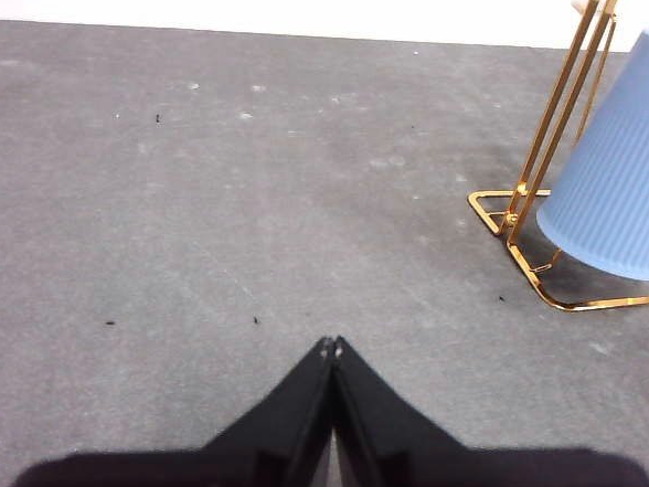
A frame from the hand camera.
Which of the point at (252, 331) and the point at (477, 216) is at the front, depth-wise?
the point at (252, 331)
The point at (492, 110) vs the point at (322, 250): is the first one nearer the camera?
no
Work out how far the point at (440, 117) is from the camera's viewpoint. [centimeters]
50.2cm
